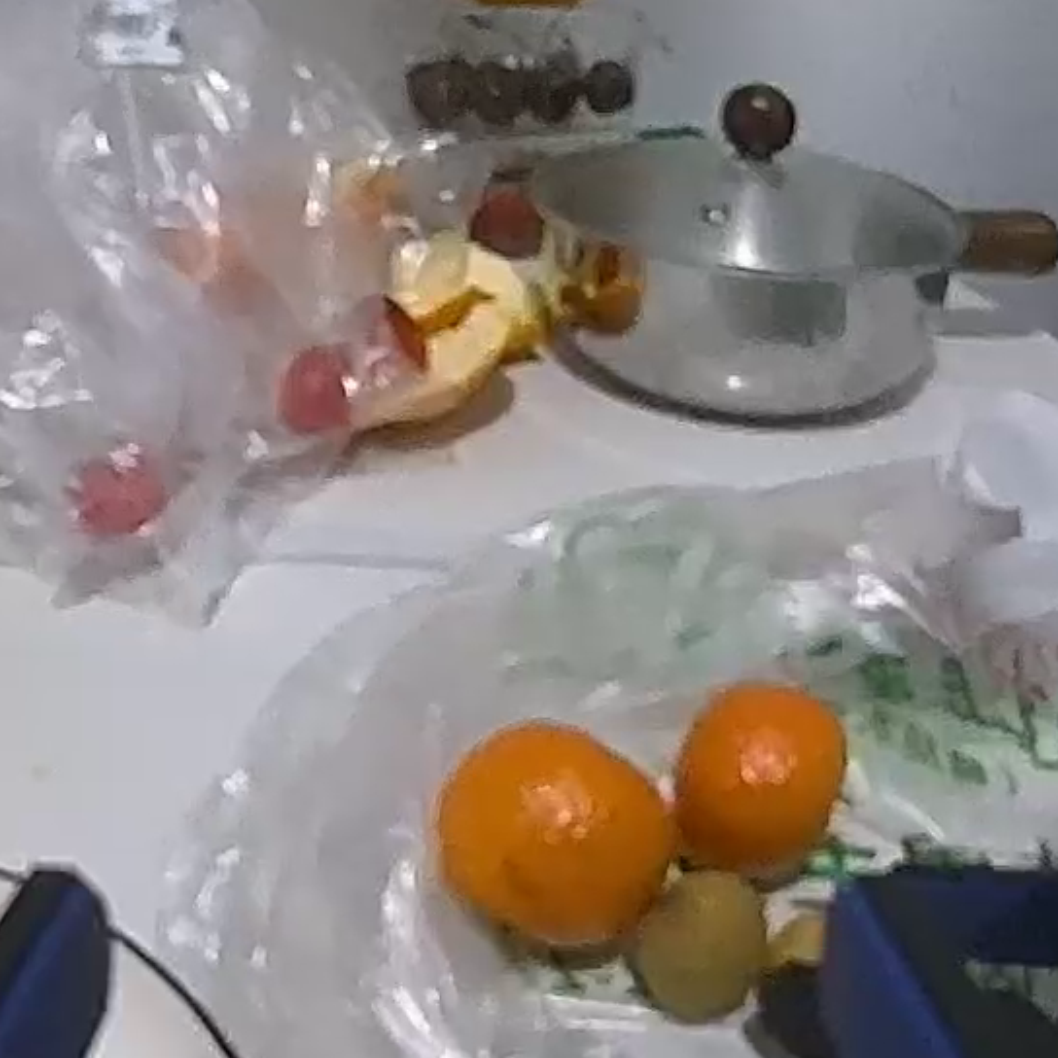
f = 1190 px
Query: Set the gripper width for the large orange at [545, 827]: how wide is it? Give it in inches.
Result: 1.7 in
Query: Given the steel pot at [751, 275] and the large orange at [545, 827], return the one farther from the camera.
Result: the steel pot
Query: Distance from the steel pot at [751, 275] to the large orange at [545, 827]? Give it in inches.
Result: 9.3 in
